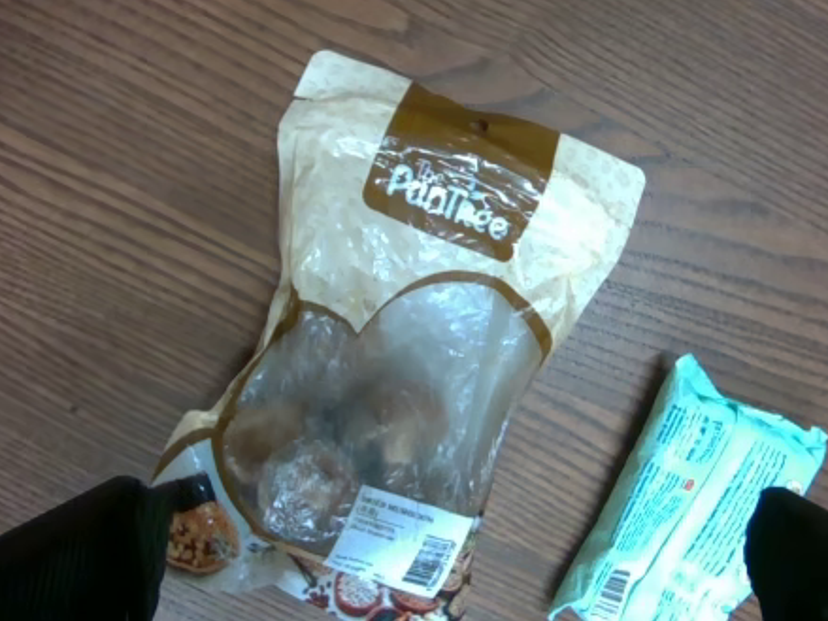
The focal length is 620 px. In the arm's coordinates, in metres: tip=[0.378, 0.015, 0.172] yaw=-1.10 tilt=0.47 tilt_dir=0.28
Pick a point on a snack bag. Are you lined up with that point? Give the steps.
Snack bag: at (414, 316)
Going straight down, the gripper lands at: (413, 385)
Offset right in the image: about 0.000 m
Offset up in the image: about 0.027 m
Image right, in the arm's axes = (cos(yaw), sin(yaw)) = (cos(-1.10), sin(-1.10)) = (0.454, -0.891)
Image up, in the arm's axes = (-sin(yaw), cos(yaw)) = (0.891, 0.454)
Move = offset right * image right + offset up * image up = 0.000 * (0.454, -0.891) + 0.027 * (0.891, 0.454) = (0.024, 0.012) m
Target = tip + move = (0.378, 0.015) + (0.024, 0.012) = (0.402, 0.027) m
Distance to move = sqrt(0.024^2 + 0.012^2) = 0.027 m
Lined up (within 0.02 m)? 0.027 >= 0.02, so no
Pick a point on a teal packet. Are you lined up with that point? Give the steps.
Teal packet: at (695, 506)
Going straight down, the gripper lands at: (413, 385)
Offset right in the image: about 0.120 m
Offset up in the image: about -0.053 m
Image right, in the arm's axes = (cos(yaw), sin(yaw)) = (cos(-1.10), sin(-1.10)) = (0.454, -0.891)
Image up, in the arm's axes = (-sin(yaw), cos(yaw)) = (0.891, 0.454)
Move = offset right * image right + offset up * image up = 0.120 * (0.454, -0.891) + (-0.053) * (0.891, 0.454) = (0.007, -0.131) m
Target = tip + move = (0.378, 0.015) + (0.007, -0.131) = (0.385, -0.116) m
Distance to move = sqrt(0.007^2 + (-0.131)^2) = 0.131 m
Lined up (within 0.02 m)? 0.131 >= 0.02, so no
